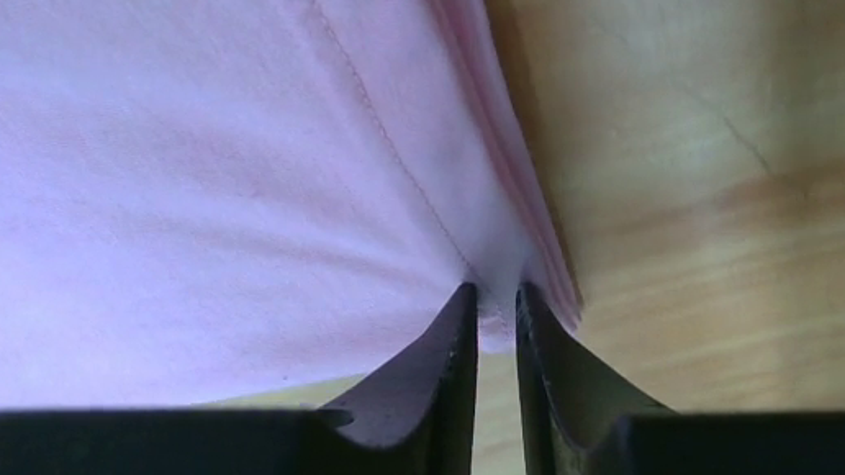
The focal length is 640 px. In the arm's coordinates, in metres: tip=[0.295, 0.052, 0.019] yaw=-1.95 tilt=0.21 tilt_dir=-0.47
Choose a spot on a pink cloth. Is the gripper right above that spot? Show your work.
Pink cloth: pixel (256, 154)
Where the gripper would land: (497, 291)
Gap right in the image ≈ -0.047 m
Gap up in the image ≈ 0.040 m
Image right, in the arm's axes = (cos(yaw), sin(yaw)) = (cos(-1.95), sin(-1.95)) = (-0.370, -0.929)
Image up, in the arm's axes = (-sin(yaw), cos(yaw)) = (0.929, -0.370)
Move = gap right × image right + gap up × image up = -0.047 × (-0.370, -0.929) + 0.040 × (0.929, -0.370) = (0.055, 0.029) m
Target = tip + move = (0.295, 0.052) + (0.055, 0.029) = (0.350, 0.081) m
Distance to move = √(0.055² + 0.029²) = 0.062 m
Lined up (within 0.02 m)? 0.062 ≥ 0.02, so no
